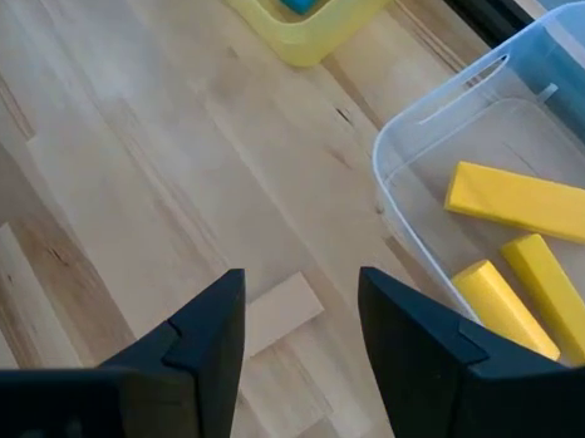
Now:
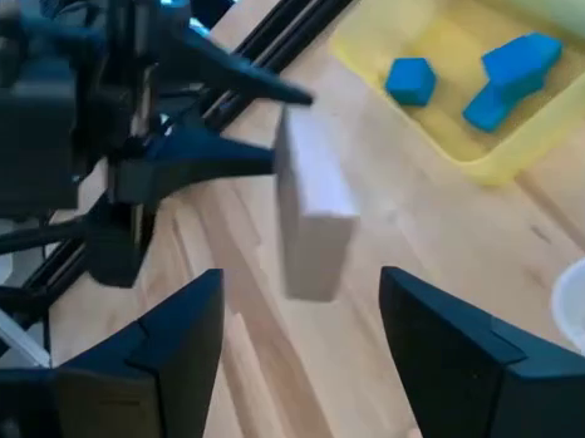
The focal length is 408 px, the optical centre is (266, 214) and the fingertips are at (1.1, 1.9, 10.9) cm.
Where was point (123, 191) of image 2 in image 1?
out of view
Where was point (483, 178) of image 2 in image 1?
[296, 54]
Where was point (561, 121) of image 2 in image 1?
out of view
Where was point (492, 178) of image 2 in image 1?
[305, 53]
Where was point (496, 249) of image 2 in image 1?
[305, 130]
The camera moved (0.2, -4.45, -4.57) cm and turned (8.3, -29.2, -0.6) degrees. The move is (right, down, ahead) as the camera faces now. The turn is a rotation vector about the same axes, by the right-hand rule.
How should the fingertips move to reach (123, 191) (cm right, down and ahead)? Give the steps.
Same point in image 1: out of view, so can't triangulate
Depth ≈ 18.8 cm
Right of the camera = (x - centre x) · depth / focal length = (123 - 266) · 18.8 / 408 = -6.6 cm
Down from the camera = (y - centre y) · depth / focal length = (191 - 214) · 18.8 / 408 = -1.1 cm
Offset = (right, down, depth) - fingertips = (-6.6, -1.1, 18.8) - (1.1, 1.9, 10.9) = (-7.7, -3.0, 7.9) cm
Between the fingers? no
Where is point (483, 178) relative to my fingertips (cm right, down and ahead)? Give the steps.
Same point in image 1: (296, 54)
Lens distortion: small
Corrected for the turn = (296, 54) rotated by (-8.3, 29.2, 0.6) degrees = (529, 98)
Disparity in y = 98 - 178 = -80 px
Pixels from centre = 98 - 214 = -116 px
Depth = (focal length · move down - pixels from centre · move ahead) / disparity = (408 · (-4.45) - (-116) · (-4.57)) / (-80) = (-1815.6 - 530.12) / (-80) = -2345.72 / (-80) = 29.3 cm
Right of the camera ≈ 15.7 cm
Down from the camera ≈ -2.6 cm
Offset = (right, down, depth) - fingertips = (15.7, -2.6, 29.3) - (1.1, 1.9, 10.9) = (14.6, -4.5, 18.4) cm
Between the fingers? no
